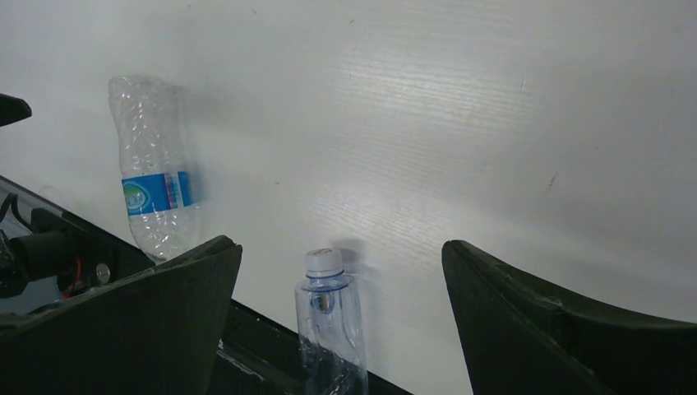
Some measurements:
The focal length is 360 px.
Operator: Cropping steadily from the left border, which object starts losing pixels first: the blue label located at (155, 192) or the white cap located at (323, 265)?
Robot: The blue label
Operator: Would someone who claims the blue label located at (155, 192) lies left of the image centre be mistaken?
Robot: No
